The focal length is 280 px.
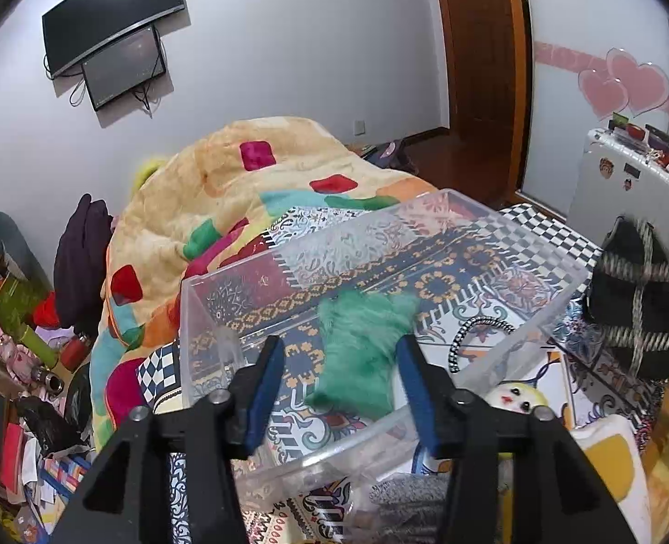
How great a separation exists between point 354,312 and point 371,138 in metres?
1.866

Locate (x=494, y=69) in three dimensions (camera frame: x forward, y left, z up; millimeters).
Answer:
(1286, -1048, 1342)

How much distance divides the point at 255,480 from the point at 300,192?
46.9cm

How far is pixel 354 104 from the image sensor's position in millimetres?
1576

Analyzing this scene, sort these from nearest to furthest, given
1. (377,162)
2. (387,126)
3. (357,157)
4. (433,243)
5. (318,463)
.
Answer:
(318,463) < (433,243) < (357,157) < (377,162) < (387,126)

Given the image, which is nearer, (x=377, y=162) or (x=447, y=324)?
(x=447, y=324)

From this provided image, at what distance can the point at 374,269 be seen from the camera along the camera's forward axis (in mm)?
284

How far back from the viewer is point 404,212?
25.5 centimetres

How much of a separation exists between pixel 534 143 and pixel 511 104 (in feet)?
2.314

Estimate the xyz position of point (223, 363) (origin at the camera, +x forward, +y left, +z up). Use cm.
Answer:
(20.1, 8.6, -7.1)

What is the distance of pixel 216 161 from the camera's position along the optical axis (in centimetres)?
62.5

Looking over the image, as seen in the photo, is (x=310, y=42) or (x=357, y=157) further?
(x=310, y=42)

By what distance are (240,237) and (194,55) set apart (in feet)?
4.189

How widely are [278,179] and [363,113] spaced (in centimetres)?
137.7

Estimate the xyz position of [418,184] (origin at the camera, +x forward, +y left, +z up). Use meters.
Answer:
(0.514, -0.163, 0.169)

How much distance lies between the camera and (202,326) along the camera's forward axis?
0.188 metres

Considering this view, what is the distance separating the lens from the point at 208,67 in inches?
40.39

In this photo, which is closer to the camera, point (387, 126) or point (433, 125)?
point (387, 126)

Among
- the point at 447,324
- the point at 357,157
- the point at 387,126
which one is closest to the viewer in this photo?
the point at 447,324

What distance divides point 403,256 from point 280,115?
4.742 ft

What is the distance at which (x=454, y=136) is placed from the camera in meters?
1.976

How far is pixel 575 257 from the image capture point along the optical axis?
0.246 metres

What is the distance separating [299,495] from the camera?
134 mm
